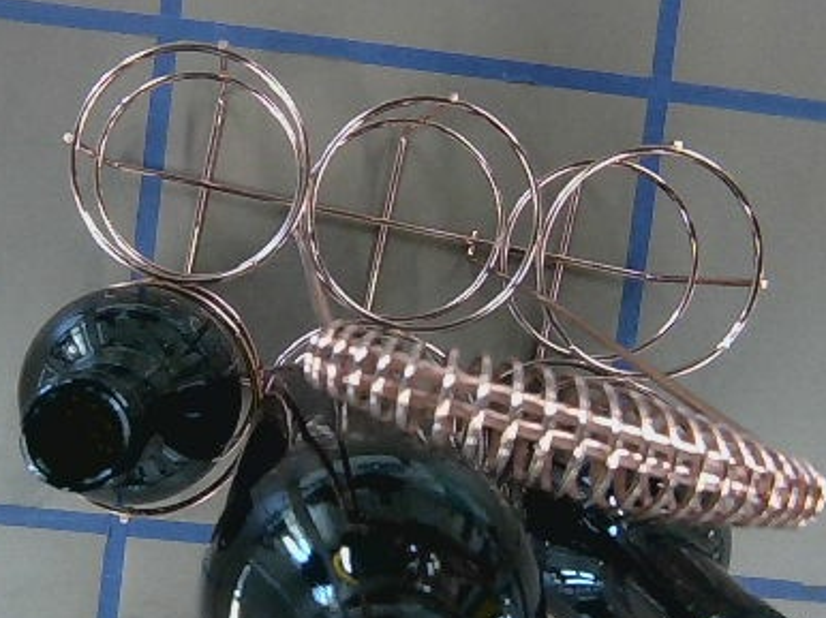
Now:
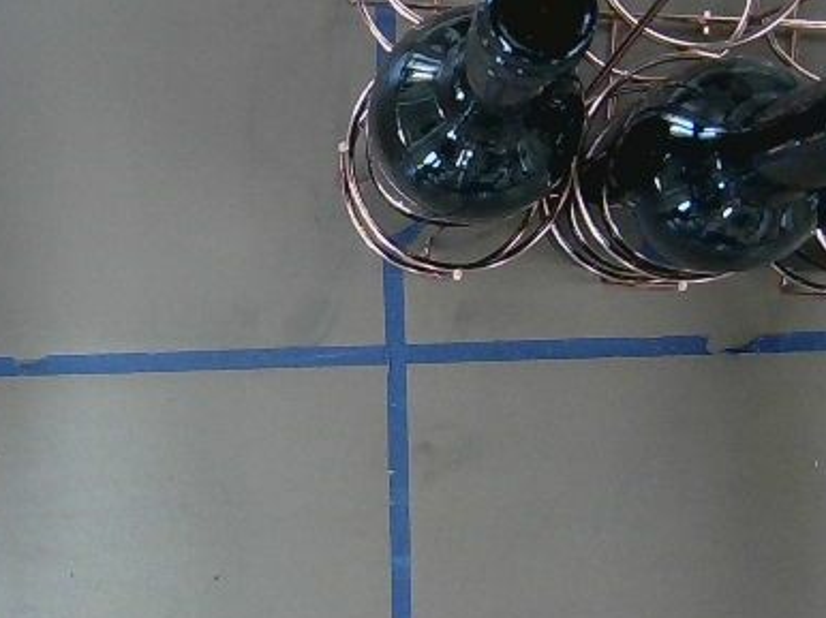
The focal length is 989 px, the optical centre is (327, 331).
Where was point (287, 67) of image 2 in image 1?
[43, 220]
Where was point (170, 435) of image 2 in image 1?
out of view
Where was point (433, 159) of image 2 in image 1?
hidden
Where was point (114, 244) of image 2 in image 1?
out of view
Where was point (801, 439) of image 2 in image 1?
out of view
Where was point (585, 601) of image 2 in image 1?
out of view
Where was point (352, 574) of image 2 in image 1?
out of view
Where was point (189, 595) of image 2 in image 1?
out of view
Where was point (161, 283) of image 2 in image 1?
out of view
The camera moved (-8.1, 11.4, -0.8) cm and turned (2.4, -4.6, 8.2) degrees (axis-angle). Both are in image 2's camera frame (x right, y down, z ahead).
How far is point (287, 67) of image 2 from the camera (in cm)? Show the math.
Same point in image 1: (43, 220)
Lens distortion: small
Without the rotation = (43, 220) rotated by (-2.4, 4.6, -8.2) degrees = (118, 298)
Disparity in y = 298 - 67 = 231 px
Pixels from centre = 298 - 331 = -33 px
Depth = (focal length · move down - pixels from centre · move ahead) / disparity = (989 · 11.4 - (-33) · (-0.8)) / 231 = (11274.6 - 26.4) / 231 = 11248.2 / 231 = 48.7 cm
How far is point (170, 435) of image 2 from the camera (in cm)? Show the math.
Same point in image 1: out of view, so can't triangulate
Depth by eye ≈ 49.4 cm
